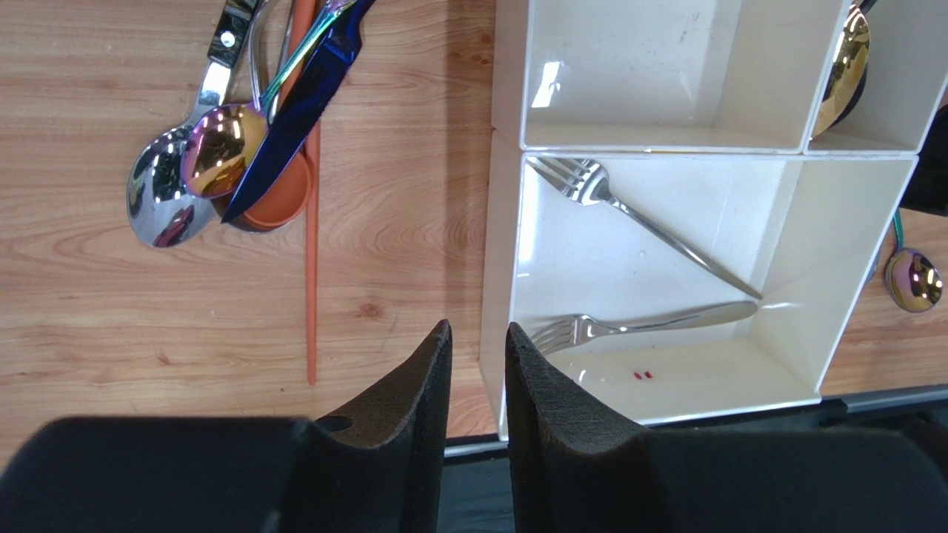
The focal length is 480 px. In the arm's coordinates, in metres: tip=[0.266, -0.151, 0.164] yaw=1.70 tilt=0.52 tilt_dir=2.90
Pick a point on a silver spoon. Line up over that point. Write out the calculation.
Silver spoon: pixel (156, 200)
Going straight down, the gripper lands at: (427, 203)
Offset right in the image ≈ -0.137 m
Offset up in the image ≈ 0.015 m
Image right, in the arm's axes = (cos(yaw), sin(yaw)) = (cos(1.70), sin(1.70)) = (-0.129, 0.992)
Image up, in the arm's axes = (-sin(yaw), cos(yaw)) = (-0.992, -0.129)
Move = offset right × image right + offset up × image up = -0.137 × (-0.129, 0.992) + 0.015 × (-0.992, -0.129) = (0.003, -0.138) m
New position = tip + move = (0.266, -0.151) + (0.003, -0.138) = (0.269, -0.289) m
Distance to move = √(0.003² + (-0.138)²) = 0.138 m
Lined up before the move (within 0.02 m)? 0.138 ≥ 0.02, so no
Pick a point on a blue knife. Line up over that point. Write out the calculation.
Blue knife: pixel (306, 100)
Going straight down, the gripper lands at: (427, 203)
Offset right in the image ≈ -0.061 m
Offset up in the image ≈ 0.060 m
Image right, in the arm's axes = (cos(yaw), sin(yaw)) = (cos(1.70), sin(1.70)) = (-0.129, 0.992)
Image up, in the arm's axes = (-sin(yaw), cos(yaw)) = (-0.992, -0.129)
Move = offset right × image right + offset up × image up = -0.061 × (-0.129, 0.992) + 0.060 × (-0.992, -0.129) = (-0.052, -0.068) m
New position = tip + move = (0.266, -0.151) + (-0.052, -0.068) = (0.214, -0.219) m
Distance to move = √((-0.052)² + (-0.068)²) = 0.086 m
Lined up before the move (within 0.02 m)? 0.086 ≥ 0.02, so no
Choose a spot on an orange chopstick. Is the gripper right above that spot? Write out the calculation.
Orange chopstick: pixel (312, 255)
Going straight down, the gripper lands at: (427, 203)
Offset right in the image ≈ -0.070 m
Offset up in the image ≈ -0.029 m
Image right, in the arm's axes = (cos(yaw), sin(yaw)) = (cos(1.70), sin(1.70)) = (-0.129, 0.992)
Image up, in the arm's axes = (-sin(yaw), cos(yaw)) = (-0.992, -0.129)
Move = offset right × image right + offset up × image up = -0.070 × (-0.129, 0.992) + (-0.029) × (-0.992, -0.129) = (0.038, -0.066) m
New position = tip + move = (0.266, -0.151) + (0.038, -0.066) = (0.304, -0.217) m
Distance to move = √(0.038² + (-0.066)²) = 0.076 m
Lined up (within 0.02 m)? 0.076 ≥ 0.02, so no
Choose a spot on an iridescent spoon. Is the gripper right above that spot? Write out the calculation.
Iridescent spoon: pixel (223, 150)
Going straight down, the gripper lands at: (427, 203)
Offset right in the image ≈ -0.103 m
Offset up in the image ≈ 0.038 m
Image right, in the arm's axes = (cos(yaw), sin(yaw)) = (cos(1.70), sin(1.70)) = (-0.129, 0.992)
Image up, in the arm's axes = (-sin(yaw), cos(yaw)) = (-0.992, -0.129)
Move = offset right × image right + offset up × image up = -0.103 × (-0.129, 0.992) + 0.038 × (-0.992, -0.129) = (-0.024, -0.107) m
New position = tip + move = (0.266, -0.151) + (-0.024, -0.107) = (0.242, -0.258) m
Distance to move = √((-0.024)² + (-0.107)²) = 0.110 m
Lined up (within 0.02 m)? 0.110 ≥ 0.02, so no
